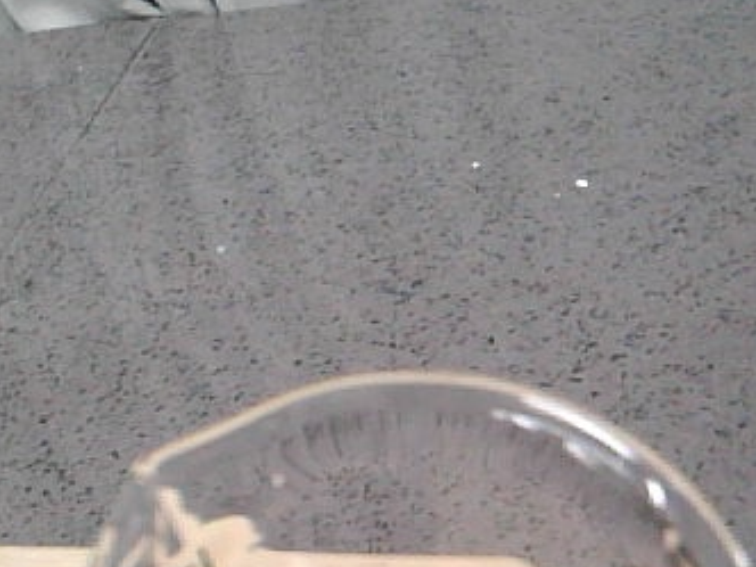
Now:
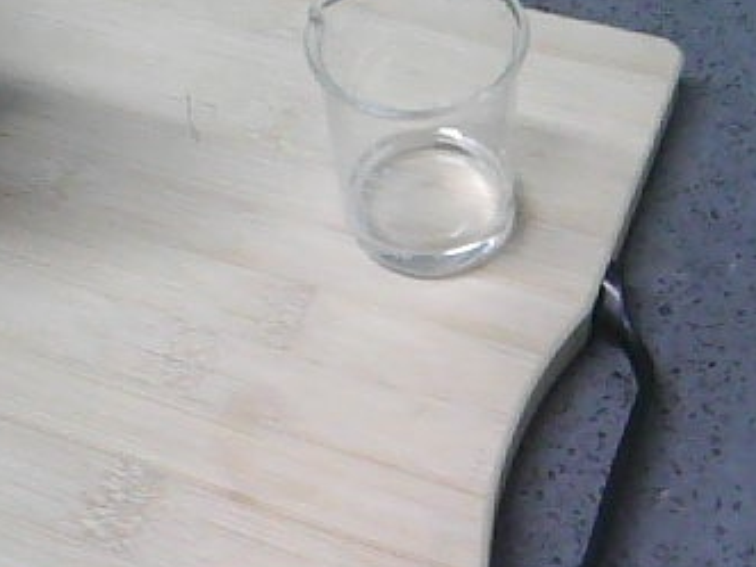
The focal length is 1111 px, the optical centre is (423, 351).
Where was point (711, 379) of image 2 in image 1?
out of view
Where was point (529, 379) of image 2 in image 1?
out of view
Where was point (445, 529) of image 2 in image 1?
out of view
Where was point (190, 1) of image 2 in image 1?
out of view
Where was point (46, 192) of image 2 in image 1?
out of view
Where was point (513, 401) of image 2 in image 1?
out of view
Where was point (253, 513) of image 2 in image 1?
out of view
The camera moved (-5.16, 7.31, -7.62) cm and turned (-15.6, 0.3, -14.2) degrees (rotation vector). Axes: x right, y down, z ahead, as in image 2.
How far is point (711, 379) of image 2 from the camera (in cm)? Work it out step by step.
Match in image 1: out of view, so can't triangulate
Estimated depth ≈ 28.1 cm
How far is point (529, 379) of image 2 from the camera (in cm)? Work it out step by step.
Match in image 1: out of view, so can't triangulate
Estimated depth ≈ 26.2 cm
